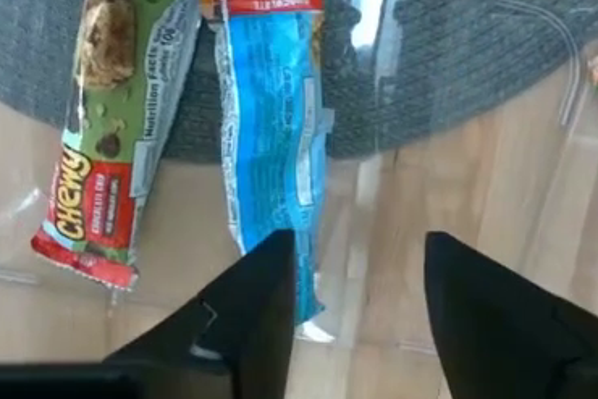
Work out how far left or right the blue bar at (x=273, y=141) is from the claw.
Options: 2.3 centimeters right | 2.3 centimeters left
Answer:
2.3 centimeters left
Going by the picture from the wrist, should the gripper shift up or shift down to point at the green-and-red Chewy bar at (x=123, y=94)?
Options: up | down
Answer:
up
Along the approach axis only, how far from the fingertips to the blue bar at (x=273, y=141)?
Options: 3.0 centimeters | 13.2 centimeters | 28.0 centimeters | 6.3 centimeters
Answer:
6.3 centimeters
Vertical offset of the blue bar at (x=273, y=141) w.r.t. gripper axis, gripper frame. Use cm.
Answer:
0.5 centimeters up
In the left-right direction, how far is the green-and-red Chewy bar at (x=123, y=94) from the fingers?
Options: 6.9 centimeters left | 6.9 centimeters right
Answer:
6.9 centimeters left
